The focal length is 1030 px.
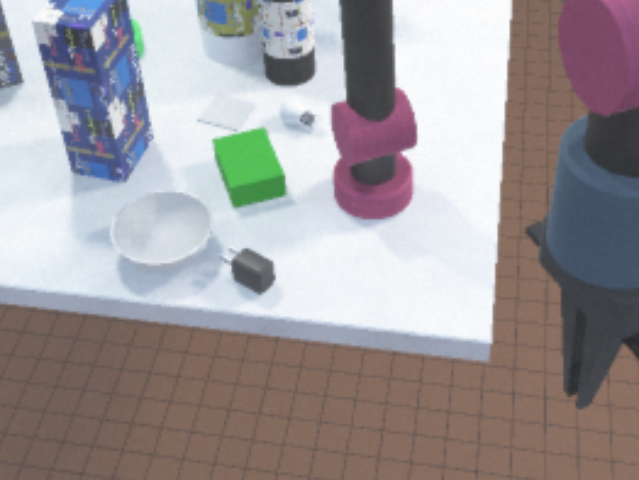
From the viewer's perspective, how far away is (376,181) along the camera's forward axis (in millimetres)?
1003

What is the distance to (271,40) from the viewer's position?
3.712ft

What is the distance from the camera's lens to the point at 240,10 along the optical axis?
1.15m

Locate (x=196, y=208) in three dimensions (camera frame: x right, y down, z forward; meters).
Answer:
(-0.122, -0.032, 1.012)

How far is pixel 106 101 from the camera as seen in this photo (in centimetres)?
99.0

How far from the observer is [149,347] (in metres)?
1.96

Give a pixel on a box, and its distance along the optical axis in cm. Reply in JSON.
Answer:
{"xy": [93, 79], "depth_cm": 97.3}

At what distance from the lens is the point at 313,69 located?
3.866 ft

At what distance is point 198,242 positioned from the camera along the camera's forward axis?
3.276 feet

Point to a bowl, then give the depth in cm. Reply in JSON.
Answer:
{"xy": [162, 230], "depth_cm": 101.7}

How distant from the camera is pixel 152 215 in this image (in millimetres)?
1021

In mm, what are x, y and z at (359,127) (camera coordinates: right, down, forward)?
(37, -104, 947)
